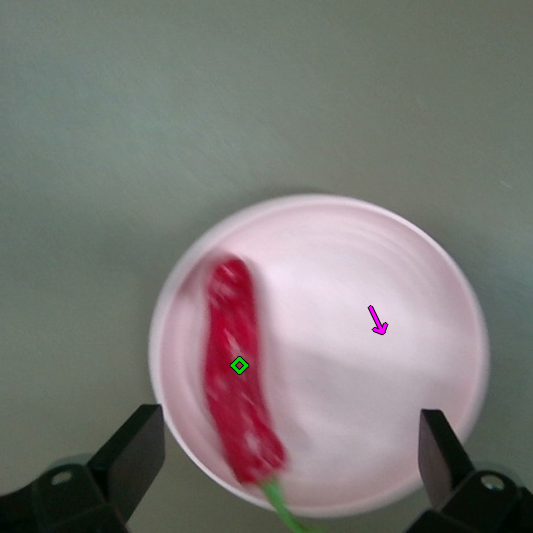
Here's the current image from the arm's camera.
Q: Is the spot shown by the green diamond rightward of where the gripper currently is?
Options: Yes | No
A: No
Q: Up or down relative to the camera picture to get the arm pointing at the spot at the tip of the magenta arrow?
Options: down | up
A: up
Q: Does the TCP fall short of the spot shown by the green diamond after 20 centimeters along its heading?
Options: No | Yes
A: No
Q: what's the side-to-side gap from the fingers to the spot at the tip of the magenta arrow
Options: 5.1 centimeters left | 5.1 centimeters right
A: 5.1 centimeters right
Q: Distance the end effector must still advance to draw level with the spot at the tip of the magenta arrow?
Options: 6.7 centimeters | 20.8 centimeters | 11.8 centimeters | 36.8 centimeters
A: 11.8 centimeters
